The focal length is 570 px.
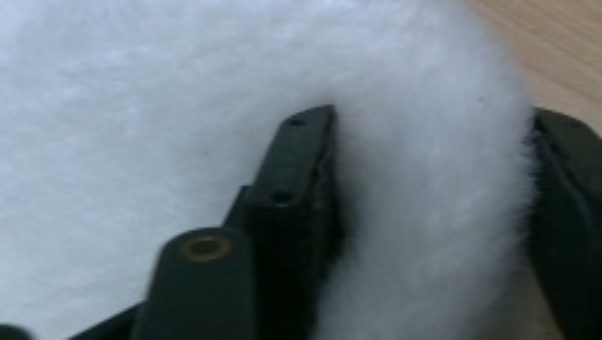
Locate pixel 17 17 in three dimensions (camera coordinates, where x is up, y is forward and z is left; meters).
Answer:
(0.029, 0.112, 0.052)

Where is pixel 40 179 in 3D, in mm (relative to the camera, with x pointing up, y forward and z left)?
(-1, 107, 45)

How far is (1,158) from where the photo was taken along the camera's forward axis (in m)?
0.108

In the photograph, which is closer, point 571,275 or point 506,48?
point 571,275

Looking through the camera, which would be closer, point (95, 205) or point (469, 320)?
point (469, 320)

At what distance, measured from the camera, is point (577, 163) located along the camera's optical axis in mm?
73

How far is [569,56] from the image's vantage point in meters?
0.108

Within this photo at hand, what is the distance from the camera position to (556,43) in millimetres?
109

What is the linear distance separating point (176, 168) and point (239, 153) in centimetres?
1.1

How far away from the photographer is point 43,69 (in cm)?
11.0

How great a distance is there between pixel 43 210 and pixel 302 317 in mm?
54

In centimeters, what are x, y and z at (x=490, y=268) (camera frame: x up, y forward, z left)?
(-1.4, 8.2, -2.8)

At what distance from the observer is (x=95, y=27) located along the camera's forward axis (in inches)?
4.28

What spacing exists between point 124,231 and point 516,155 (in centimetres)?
6.7

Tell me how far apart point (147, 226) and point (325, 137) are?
3.6 centimetres

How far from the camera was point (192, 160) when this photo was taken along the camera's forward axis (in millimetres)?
104

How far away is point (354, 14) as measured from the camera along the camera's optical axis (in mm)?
96

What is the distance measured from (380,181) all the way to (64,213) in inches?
2.19

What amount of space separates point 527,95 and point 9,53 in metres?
0.096

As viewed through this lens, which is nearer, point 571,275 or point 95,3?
point 571,275

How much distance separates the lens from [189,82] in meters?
0.105
